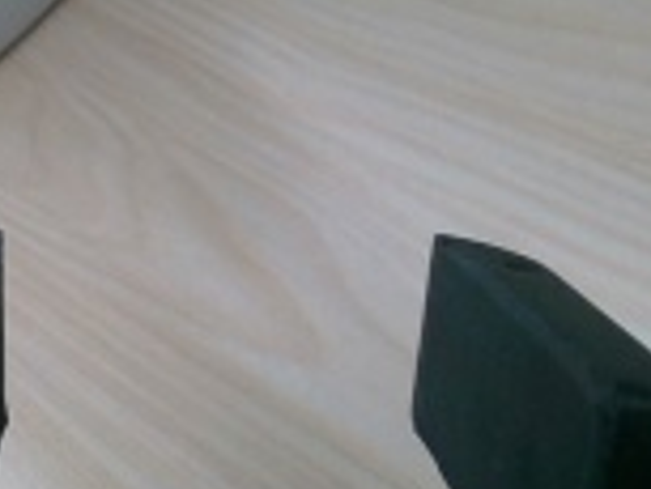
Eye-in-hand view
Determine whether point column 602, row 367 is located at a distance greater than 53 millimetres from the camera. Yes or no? yes
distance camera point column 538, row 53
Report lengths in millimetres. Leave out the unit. 258
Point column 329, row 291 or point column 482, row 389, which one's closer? point column 482, row 389
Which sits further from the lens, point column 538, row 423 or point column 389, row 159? point column 389, row 159
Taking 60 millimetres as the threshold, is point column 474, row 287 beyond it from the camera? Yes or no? yes
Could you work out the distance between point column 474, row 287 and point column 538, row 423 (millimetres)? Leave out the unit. 16
